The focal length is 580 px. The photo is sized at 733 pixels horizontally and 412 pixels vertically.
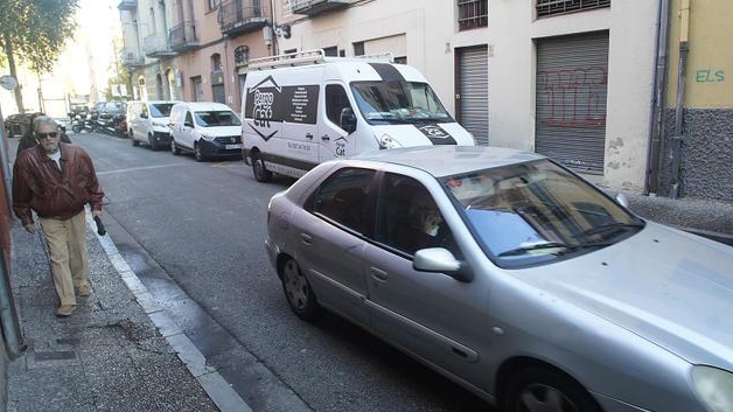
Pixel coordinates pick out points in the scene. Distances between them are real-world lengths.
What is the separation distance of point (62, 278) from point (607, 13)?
9.29 meters

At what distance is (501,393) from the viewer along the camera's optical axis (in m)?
3.03

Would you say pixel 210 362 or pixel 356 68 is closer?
pixel 210 362

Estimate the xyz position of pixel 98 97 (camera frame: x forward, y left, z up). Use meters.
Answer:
(83.46, 36.60, 14.91)

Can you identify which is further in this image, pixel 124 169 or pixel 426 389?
pixel 124 169

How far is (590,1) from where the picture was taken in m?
10.6

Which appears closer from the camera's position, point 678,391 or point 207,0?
point 678,391

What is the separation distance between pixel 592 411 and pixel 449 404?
1233mm

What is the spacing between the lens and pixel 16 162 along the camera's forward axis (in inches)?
208

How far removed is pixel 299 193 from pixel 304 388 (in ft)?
5.66

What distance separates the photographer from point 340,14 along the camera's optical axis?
18.1 m

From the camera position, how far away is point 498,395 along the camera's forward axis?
3040 mm

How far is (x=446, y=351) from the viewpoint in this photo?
3341 mm

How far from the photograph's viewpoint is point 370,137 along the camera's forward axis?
9445 mm

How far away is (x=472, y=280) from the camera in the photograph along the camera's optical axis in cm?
310

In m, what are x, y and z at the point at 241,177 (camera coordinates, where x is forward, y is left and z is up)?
(13.92, 2.91, 0.65)

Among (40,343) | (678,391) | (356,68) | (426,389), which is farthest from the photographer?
(356,68)

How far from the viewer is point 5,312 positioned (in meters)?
4.40

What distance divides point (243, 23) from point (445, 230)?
22139 millimetres

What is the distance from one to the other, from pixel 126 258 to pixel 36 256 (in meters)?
1.05

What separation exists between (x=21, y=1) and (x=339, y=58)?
22113mm

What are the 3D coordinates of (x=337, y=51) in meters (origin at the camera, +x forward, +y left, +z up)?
(18.61, 0.87, 4.89)

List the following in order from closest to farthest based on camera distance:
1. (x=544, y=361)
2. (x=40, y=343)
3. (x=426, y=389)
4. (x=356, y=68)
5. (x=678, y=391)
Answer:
(x=678, y=391), (x=544, y=361), (x=426, y=389), (x=40, y=343), (x=356, y=68)
